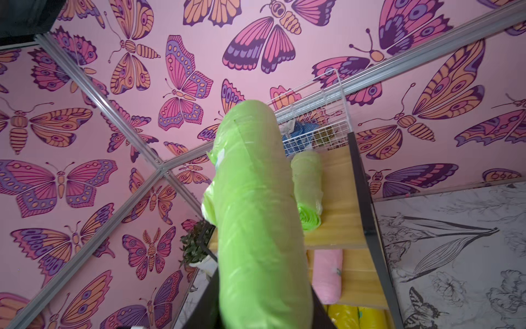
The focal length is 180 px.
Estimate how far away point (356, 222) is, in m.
0.242
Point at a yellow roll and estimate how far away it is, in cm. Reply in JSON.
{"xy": [337, 314], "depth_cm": 6.1}
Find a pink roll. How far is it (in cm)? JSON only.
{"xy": [327, 258], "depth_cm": 35.4}
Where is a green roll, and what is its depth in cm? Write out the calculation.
Location: (307, 169)
Edge pixels: (304, 151), (314, 229)
Apparent span = √((314 - 304)² + (229 - 151)²) = 79 px
Real span ≈ 13.3 cm
Depth = focal length · real span / apparent span = 180 · 13.3 / 79 = 30.3 cm
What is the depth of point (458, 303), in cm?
38.0
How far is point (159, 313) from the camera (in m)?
0.709
